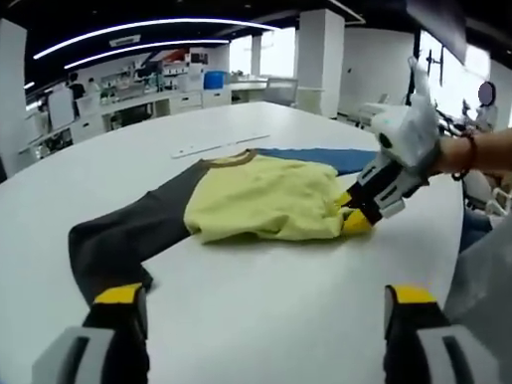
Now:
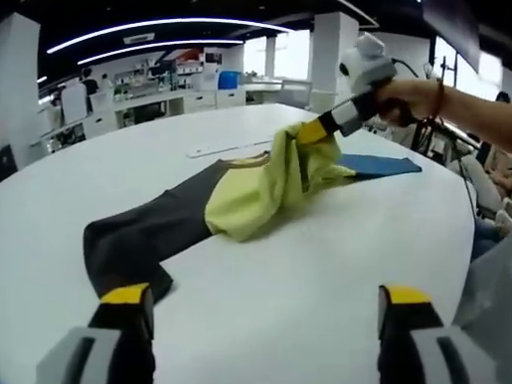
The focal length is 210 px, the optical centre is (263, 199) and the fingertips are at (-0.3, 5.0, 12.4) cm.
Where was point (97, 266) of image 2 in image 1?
[82, 268]
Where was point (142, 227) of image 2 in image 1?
[125, 229]
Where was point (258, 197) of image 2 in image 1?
[239, 196]
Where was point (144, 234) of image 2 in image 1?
[126, 236]
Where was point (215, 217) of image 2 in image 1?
[194, 217]
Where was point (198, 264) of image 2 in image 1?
[179, 263]
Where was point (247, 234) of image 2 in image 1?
[227, 233]
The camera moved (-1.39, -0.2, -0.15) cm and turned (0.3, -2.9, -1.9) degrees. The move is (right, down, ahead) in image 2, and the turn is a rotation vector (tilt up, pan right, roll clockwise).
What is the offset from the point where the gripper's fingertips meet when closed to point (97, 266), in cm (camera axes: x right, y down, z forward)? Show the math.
In image 1: (82, 268)
Lens distortion: too large to triangulate
Depth by eye ≈ 19.0 cm
Right of the camera ≈ -20.4 cm
Down from the camera ≈ 8.2 cm
Offset = (right, down, depth) - fingertips = (-20.4, 8.2, 19.0) - (-0.3, 5.0, 12.4) = (-20.1, 3.2, 6.6) cm
Between the fingers? no
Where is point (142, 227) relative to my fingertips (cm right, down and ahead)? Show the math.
In image 1: (125, 229)
Lens distortion: too large to triangulate
Depth by eye ≈ 26.3 cm
Right of the camera ≈ -17.2 cm
Down from the camera ≈ 3.9 cm
Offset = (right, down, depth) - fingertips = (-17.2, 3.9, 26.3) - (-0.3, 5.0, 12.4) = (-16.9, -1.1, 13.9) cm
Between the fingers? no
